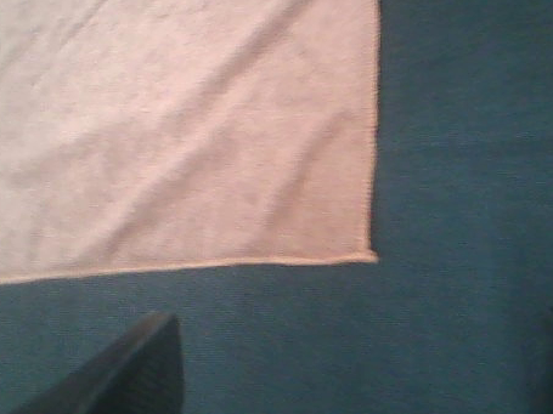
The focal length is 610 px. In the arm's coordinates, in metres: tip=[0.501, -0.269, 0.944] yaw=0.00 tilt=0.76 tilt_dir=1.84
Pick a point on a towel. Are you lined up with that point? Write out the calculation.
Towel: pixel (169, 81)
Going straight down, the gripper lands at: (438, 399)
Error right in the picture ≈ -0.172 m
Error up in the picture ≈ 0.209 m
Picture right, in the arm's axes = (cos(yaw), sin(yaw)) = (cos(0.00), sin(0.00)) = (1.000, 0.000)
Picture up, in the arm's axes = (-sin(yaw), cos(yaw)) = (0.000, 1.000)
Move = error right × picture right + error up × picture up = -0.172 × (1.000, 0.000) + 0.209 × (0.000, 1.000) = (-0.172, 0.209) m
Target = tip + move = (0.501, -0.269) + (-0.172, 0.209) = (0.329, -0.060) m
Length of the move = √((-0.172)² + 0.209²) = 0.271 m
Lined up (within 0.02 m)? 0.271 ≥ 0.02, so no
